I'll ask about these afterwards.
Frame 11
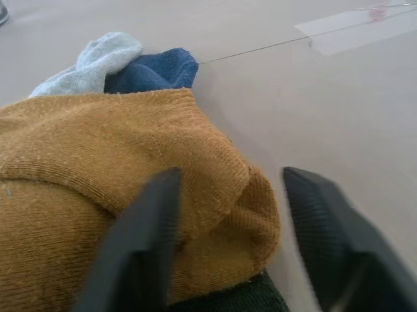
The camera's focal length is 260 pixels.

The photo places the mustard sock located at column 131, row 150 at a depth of 11.2 cm.
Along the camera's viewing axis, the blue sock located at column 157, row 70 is 20.3 cm out.
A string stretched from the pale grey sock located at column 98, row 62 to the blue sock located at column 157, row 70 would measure 4.3 cm.
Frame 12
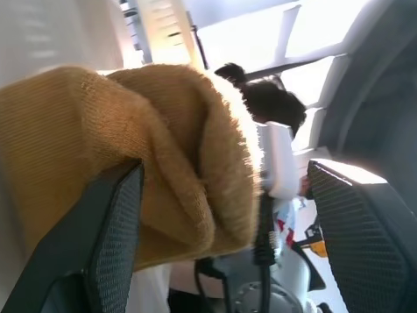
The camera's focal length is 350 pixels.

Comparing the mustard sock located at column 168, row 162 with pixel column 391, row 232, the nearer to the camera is pixel column 391, row 232.
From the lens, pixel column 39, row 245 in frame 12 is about 6.4 cm away.
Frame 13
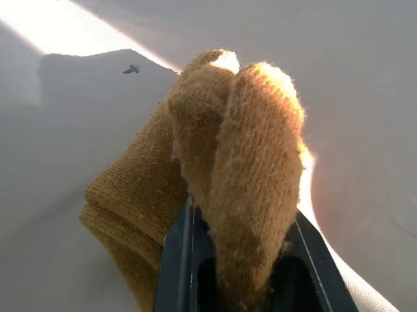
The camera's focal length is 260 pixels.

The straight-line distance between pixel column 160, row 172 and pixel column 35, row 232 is 5.3 cm.
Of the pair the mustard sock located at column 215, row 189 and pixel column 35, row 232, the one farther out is pixel column 35, row 232.
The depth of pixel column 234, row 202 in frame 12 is 10.7 cm.
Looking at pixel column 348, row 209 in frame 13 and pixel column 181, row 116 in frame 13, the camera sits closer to pixel column 181, row 116 in frame 13.
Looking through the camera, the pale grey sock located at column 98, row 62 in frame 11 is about 18.9 cm away.
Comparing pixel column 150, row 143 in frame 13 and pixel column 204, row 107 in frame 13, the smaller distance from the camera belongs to pixel column 204, row 107 in frame 13.
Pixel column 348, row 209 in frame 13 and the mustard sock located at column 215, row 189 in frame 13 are 6.7 cm apart.
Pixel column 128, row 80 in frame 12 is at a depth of 11.3 cm.
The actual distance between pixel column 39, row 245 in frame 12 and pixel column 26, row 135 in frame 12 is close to 6.0 cm.
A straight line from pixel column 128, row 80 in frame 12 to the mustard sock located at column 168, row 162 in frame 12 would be 3.2 cm long.
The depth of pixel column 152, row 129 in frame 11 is 12.3 cm.
